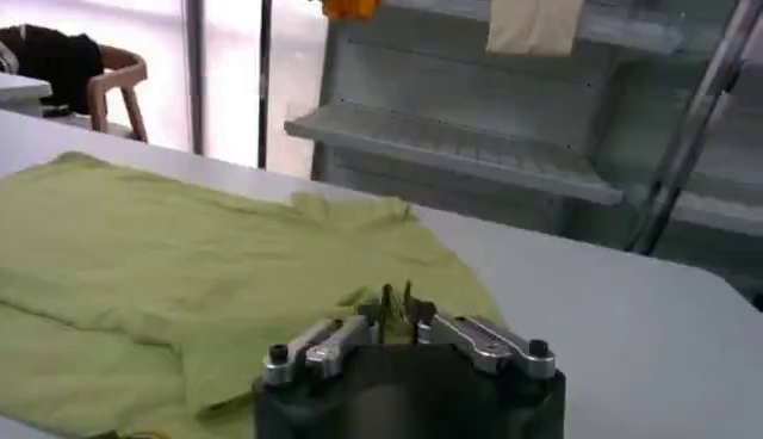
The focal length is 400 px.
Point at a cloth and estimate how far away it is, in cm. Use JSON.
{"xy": [533, 25], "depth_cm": 88.2}
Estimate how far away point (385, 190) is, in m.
1.456
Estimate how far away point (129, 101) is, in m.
1.461
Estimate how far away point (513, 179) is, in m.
1.010
